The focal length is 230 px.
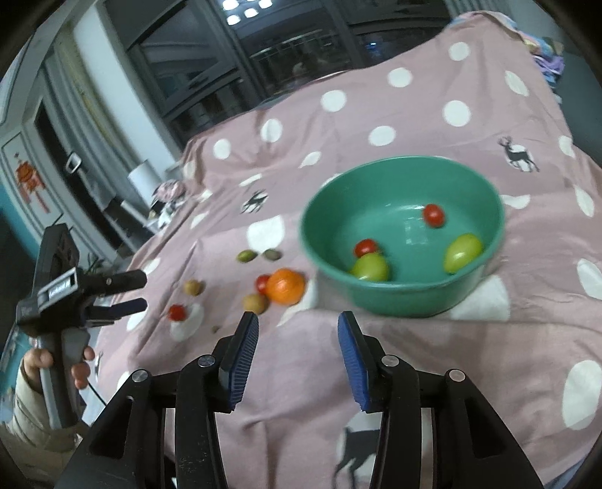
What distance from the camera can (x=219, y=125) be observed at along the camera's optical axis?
0.67 meters

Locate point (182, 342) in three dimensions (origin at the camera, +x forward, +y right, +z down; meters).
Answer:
(0.292, -0.170, 0.124)

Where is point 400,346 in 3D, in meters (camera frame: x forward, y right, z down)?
(0.159, 0.079, 0.069)

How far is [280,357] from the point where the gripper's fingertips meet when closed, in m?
0.08

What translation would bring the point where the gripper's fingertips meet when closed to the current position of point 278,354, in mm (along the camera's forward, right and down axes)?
(63, -19, 49)

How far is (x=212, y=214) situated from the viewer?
1.895ft

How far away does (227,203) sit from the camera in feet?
1.94

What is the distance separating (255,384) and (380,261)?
16.5 cm

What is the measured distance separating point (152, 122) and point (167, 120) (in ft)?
0.39

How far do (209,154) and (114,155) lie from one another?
1.06 metres

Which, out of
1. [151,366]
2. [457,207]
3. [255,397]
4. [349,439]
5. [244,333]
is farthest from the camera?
[151,366]

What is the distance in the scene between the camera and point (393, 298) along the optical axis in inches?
6.15

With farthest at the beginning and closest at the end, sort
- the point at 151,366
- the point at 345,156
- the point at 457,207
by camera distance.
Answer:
the point at 345,156 > the point at 151,366 > the point at 457,207

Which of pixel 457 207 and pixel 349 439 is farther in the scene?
pixel 457 207

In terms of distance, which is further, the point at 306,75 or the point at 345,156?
the point at 306,75

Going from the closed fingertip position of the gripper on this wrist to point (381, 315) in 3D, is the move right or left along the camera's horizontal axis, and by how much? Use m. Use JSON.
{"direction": "right", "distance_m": 0.067}

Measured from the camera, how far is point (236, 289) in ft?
1.09

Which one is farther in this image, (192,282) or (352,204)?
(192,282)

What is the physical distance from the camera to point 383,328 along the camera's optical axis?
0.16 m

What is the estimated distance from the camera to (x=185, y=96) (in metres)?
1.06

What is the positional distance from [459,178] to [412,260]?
4.54 inches

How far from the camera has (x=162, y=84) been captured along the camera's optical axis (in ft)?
3.24

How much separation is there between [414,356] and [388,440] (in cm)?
13.7

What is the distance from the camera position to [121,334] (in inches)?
14.51

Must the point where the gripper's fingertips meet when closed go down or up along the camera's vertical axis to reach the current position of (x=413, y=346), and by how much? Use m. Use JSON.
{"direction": "down", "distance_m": 0.033}

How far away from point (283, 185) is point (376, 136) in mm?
261

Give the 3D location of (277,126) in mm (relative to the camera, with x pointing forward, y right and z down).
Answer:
(604, -65, -384)
